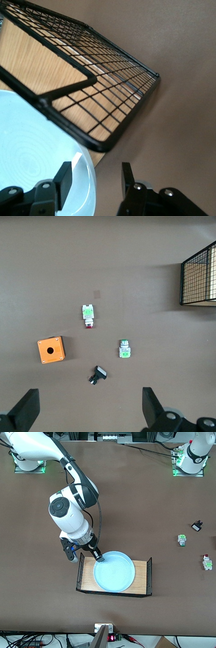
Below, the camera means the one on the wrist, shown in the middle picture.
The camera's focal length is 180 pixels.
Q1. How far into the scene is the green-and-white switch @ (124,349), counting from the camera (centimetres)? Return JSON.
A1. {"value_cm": 62.7}

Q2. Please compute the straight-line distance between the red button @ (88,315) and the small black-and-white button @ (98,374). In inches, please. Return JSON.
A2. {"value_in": 8.3}

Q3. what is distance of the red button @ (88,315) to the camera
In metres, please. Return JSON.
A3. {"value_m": 0.614}

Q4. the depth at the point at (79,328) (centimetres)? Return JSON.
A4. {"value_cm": 63.4}

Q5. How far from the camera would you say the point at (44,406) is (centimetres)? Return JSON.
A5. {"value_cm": 63.5}

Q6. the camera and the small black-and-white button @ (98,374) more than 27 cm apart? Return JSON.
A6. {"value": true}

